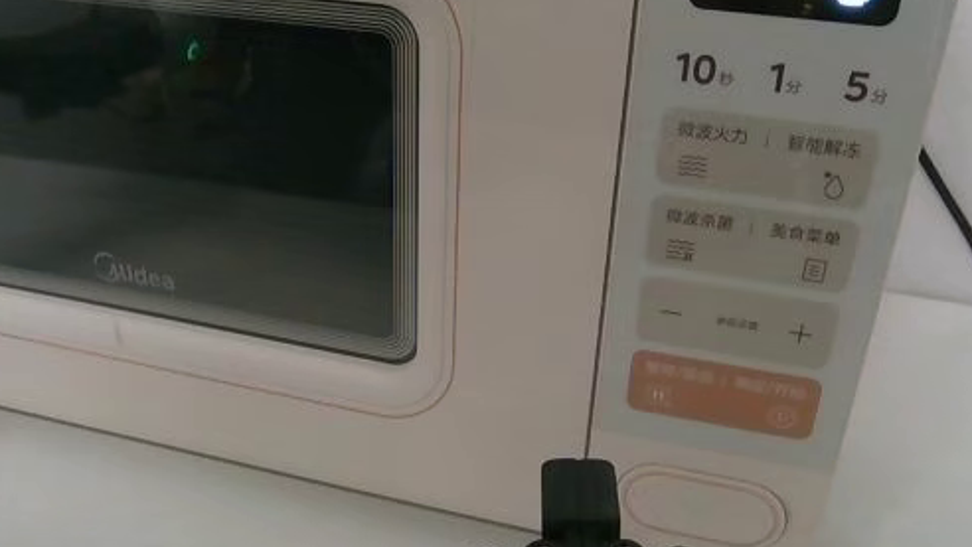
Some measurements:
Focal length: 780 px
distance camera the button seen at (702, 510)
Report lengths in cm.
26.6 centimetres

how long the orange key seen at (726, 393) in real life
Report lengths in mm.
60 millimetres

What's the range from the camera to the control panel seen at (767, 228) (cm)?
22.5 centimetres

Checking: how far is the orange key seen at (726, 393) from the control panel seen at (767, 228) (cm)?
5.8 centimetres

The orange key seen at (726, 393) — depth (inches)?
9.8 inches

